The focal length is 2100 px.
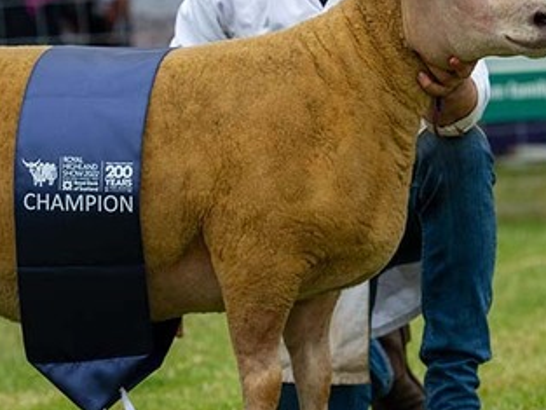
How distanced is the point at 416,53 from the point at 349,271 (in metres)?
0.56

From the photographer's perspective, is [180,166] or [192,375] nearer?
[180,166]

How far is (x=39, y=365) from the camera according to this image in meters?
5.38

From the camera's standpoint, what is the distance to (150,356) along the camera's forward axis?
538 centimetres

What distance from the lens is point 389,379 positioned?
249 inches

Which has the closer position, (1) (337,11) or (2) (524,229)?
(1) (337,11)

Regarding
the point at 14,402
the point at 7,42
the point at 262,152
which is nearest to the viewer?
the point at 262,152

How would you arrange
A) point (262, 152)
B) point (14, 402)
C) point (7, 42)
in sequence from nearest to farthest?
point (262, 152), point (14, 402), point (7, 42)

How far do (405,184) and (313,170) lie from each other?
0.27 metres

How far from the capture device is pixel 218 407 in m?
7.05

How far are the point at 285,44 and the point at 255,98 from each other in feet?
0.61

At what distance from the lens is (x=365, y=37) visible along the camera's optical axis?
17.0 feet

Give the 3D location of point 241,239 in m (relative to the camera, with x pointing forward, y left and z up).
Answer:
(5.10, 0.08, -0.08)

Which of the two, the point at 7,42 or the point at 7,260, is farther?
the point at 7,42

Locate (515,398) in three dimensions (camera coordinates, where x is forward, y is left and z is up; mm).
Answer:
(6909, -799, -638)

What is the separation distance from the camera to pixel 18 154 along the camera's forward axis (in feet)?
17.0

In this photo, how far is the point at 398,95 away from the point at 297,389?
93cm

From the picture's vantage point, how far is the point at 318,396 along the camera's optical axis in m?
5.53

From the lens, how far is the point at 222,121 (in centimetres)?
513

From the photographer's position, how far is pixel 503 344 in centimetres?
809

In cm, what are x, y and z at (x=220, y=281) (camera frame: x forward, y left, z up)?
(519, 13, -19)

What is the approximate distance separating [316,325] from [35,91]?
967 millimetres

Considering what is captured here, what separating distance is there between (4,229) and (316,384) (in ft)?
3.06
